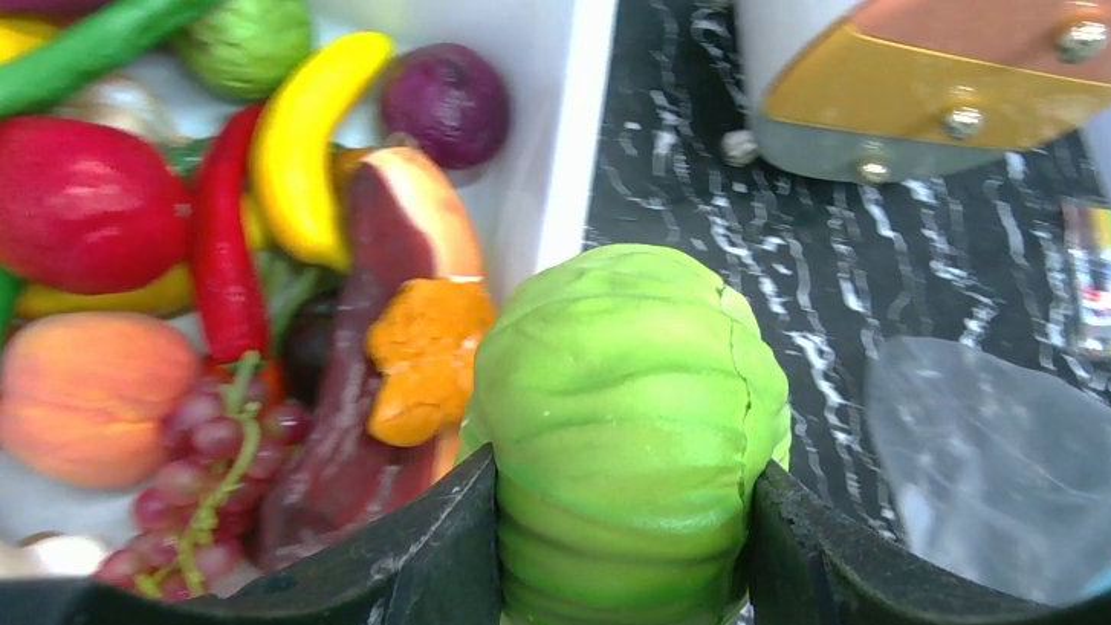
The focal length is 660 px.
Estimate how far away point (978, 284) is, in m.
0.560
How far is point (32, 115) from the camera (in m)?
0.254
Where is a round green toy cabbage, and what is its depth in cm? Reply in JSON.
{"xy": [627, 408], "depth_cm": 11.4}
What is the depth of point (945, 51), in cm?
33.2
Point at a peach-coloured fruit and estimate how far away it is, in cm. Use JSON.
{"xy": [97, 367], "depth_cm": 26.7}
